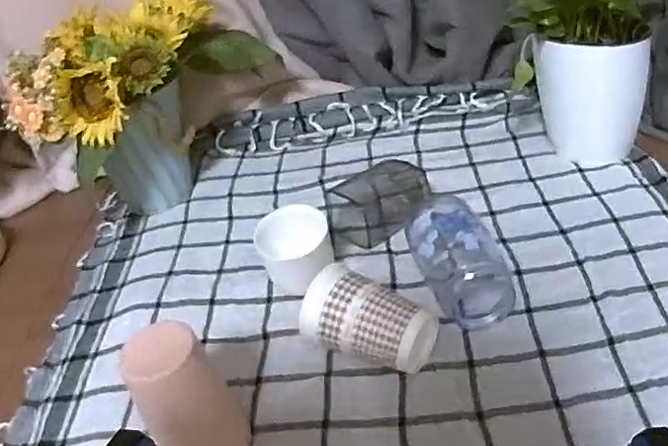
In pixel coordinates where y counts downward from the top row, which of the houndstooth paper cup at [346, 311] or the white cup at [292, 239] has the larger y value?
the houndstooth paper cup
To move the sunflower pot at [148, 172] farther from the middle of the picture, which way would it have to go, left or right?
left
